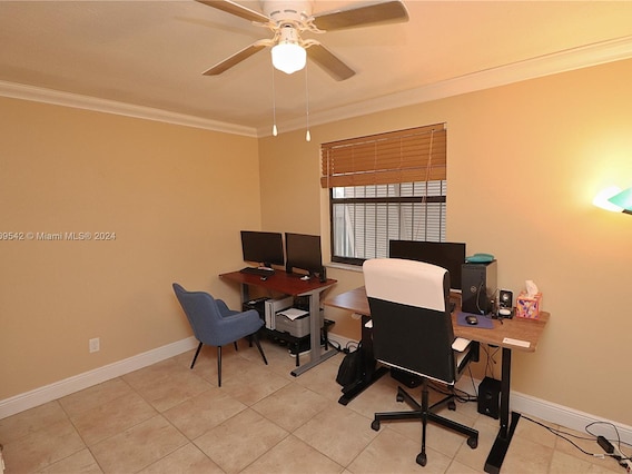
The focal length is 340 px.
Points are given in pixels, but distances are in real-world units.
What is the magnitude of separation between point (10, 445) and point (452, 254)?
327 cm

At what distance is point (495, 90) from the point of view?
7.67ft

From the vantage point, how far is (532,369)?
2.36 metres

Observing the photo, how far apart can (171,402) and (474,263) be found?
253cm

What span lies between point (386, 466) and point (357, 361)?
0.88 meters

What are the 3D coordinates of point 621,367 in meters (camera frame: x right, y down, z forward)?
(1.91, 0.82, 2.02)

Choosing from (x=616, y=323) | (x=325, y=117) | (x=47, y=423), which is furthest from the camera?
(x=325, y=117)

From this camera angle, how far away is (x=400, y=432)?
88.2 inches

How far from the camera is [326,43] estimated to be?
189 cm

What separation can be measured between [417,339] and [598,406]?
53.9 inches

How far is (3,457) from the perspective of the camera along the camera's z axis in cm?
218

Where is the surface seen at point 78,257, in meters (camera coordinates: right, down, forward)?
(-1.99, 0.17, 2.91)

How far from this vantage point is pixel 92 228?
297 centimetres

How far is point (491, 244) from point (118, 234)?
10.4 feet

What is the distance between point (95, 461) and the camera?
6.92ft

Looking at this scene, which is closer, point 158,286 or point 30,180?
point 30,180

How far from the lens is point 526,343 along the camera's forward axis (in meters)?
1.82

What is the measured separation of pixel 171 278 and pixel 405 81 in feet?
9.33

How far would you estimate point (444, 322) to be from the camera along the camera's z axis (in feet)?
5.85

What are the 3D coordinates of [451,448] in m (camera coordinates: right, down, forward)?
(0.85, 1.32, 2.06)

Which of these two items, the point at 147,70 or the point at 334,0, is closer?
the point at 334,0

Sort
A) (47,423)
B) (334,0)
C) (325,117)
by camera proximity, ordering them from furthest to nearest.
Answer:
(325,117) → (47,423) → (334,0)

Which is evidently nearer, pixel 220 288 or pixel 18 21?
pixel 18 21
